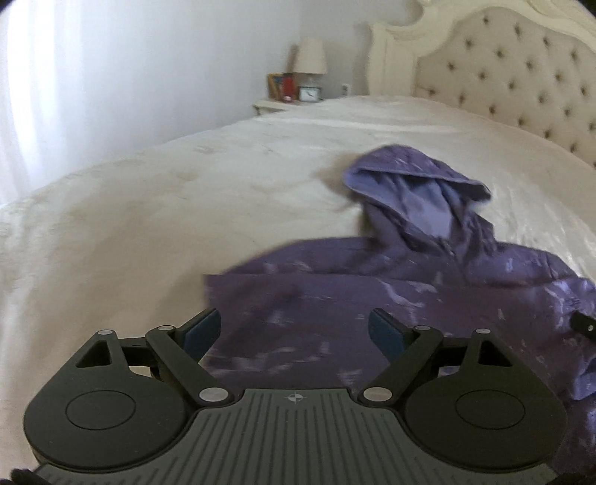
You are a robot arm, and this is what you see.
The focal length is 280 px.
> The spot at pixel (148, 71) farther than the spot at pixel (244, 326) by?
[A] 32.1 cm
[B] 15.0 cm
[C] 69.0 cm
C
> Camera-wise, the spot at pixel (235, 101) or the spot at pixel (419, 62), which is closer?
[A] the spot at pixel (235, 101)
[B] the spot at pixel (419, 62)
B
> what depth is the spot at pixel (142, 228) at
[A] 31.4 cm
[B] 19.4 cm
A
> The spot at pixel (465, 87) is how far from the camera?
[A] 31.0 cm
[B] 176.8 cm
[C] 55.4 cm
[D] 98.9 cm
D
